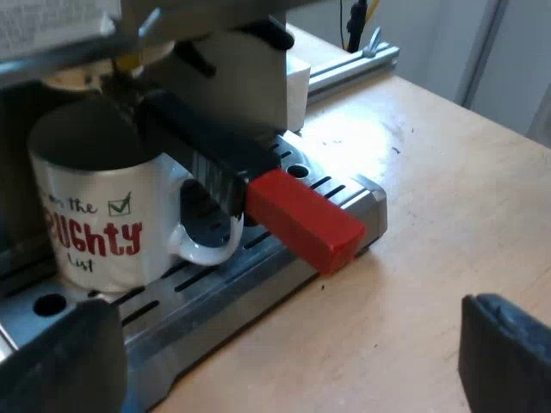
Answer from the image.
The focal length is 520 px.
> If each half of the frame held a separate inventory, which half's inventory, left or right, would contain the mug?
Left
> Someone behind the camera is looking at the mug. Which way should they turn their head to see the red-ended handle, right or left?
Right
